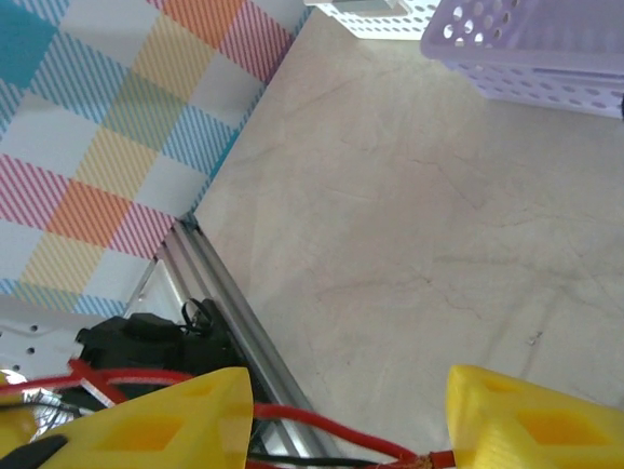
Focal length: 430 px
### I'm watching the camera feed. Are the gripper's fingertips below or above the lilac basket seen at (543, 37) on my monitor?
Below.

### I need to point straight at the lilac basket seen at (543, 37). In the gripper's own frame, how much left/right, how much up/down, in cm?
Right: 15.6 centimetres, then up: 6.1 centimetres.

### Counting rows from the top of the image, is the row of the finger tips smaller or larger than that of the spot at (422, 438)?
Smaller.

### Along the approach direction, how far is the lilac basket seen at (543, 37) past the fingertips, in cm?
29.4 centimetres.

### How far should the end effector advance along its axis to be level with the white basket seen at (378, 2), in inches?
13.6 inches.

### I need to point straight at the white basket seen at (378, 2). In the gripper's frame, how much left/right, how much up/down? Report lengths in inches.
Right: 1.2 inches, then up: 3.4 inches.

